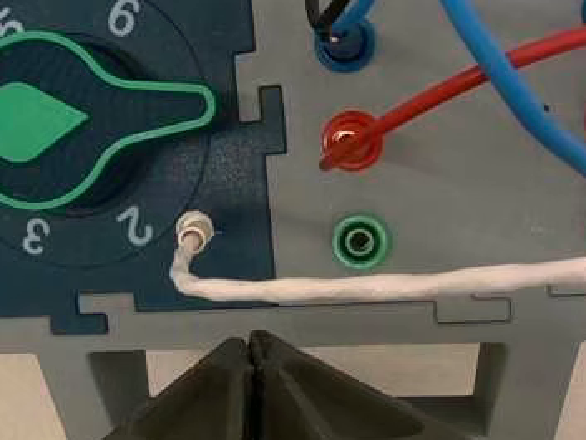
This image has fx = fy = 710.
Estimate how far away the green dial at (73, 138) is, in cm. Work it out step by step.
Actual span ≈ 3.7 cm
Endpoints: (48, 210), (100, 62)
Apparent span = √((100 − 48)² + (210 − 62)²) = 157 px
Distance = focal length × actual span ÷ apparent span = 710 × 3.7 ÷ 157 = 16.7 cm
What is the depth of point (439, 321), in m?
0.169
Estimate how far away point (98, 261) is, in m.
0.190
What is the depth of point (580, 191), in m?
0.158
